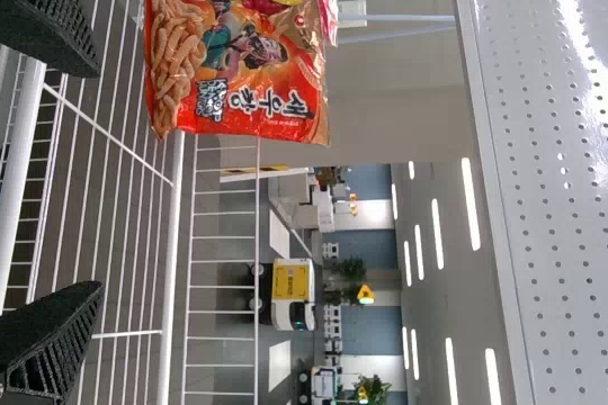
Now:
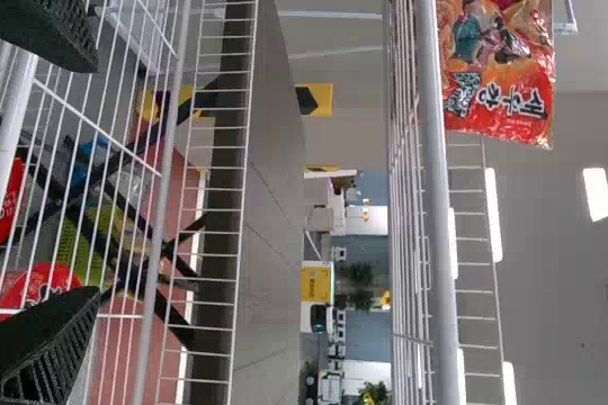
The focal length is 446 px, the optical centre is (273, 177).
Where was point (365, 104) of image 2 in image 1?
[349, 98]
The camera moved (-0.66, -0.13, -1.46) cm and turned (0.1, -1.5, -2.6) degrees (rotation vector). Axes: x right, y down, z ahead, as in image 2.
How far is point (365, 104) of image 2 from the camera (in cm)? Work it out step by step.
In image 1: (349, 98)
Lens distortion: small
Without the rotation = (349, 98) rotated by (-0.1, 1.5, 2.6) degrees = (365, 102)
Parallax in y = 102 - 104 = -2 px, too small to triangulate
Depth ≈ 167.0 cm
